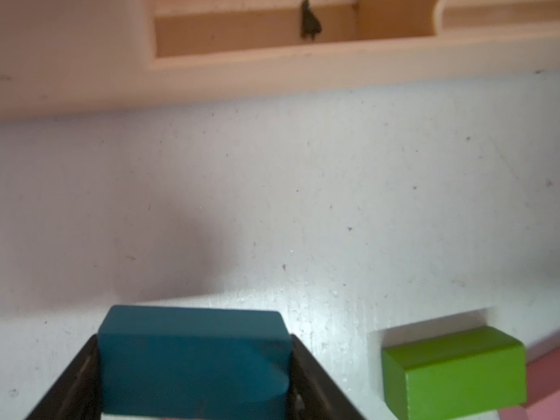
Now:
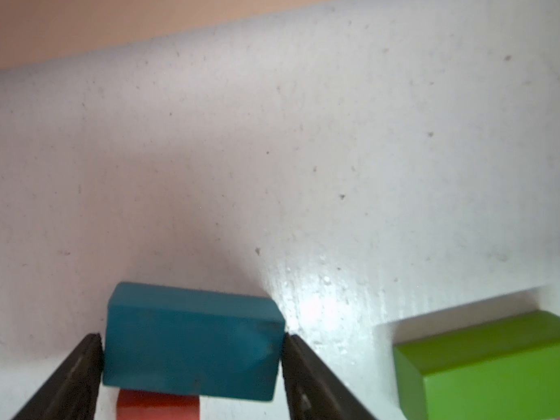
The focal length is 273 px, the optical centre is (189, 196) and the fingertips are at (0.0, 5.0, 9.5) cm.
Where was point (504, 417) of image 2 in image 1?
[461, 406]
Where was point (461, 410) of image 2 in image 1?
[432, 399]
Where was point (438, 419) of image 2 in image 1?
[414, 406]
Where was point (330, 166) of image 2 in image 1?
[342, 205]
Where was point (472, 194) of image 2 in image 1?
[442, 234]
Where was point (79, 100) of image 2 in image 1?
[158, 137]
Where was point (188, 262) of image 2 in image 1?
[230, 272]
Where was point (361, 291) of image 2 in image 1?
[360, 303]
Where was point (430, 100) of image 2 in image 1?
[415, 163]
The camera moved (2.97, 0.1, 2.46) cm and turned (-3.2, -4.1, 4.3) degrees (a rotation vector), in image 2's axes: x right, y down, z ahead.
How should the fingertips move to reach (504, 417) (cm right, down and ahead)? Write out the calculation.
Same point in image 1: (461, 406)
Lens distortion: small
Corrected for the turn = (461, 406) rotated by (3.2, 4.1, -4.3) degrees = (506, 376)
Shift in y = 376 - 417 = -41 px
Pixels from centre = 376 - 196 = 180 px
Depth = (focal length · move down - pixels from centre · move ahead) / shift = (273 · 0.1 - 180 · 2.46) / (-41) = (27.3 - 442.8) / (-41) = -415.5 / (-41) = 10.1 cm
Right of the camera ≈ 11.7 cm
Down from the camera ≈ 7.7 cm
Offset = (right, down, depth) - fingertips = (11.7, 7.7, 10.1) - (0.0, 5.0, 9.5) = (11.7, 2.7, 0.6) cm
Between the fingers? no
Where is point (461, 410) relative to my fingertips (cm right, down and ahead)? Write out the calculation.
Same point in image 1: (432, 399)
Lens distortion: small
Corrected for the turn = (432, 399) rotated by (3.2, 4.1, -4.3) degrees = (474, 370)
Shift in y = 370 - 410 = -40 px
Pixels from centre = 370 - 196 = 174 px
Depth = (focal length · move down - pixels from centre · move ahead) / shift = (273 · 0.1 - 174 · 2.46) / (-40) = (27.3 - 428.04) / (-40) = -400.74 / (-40) = 10.0 cm
Right of the camera ≈ 10.0 cm
Down from the camera ≈ 7.4 cm
Offset = (right, down, depth) - fingertips = (10.0, 7.4, 10.0) - (0.0, 5.0, 9.5) = (10.0, 2.4, 0.5) cm
Between the fingers? no
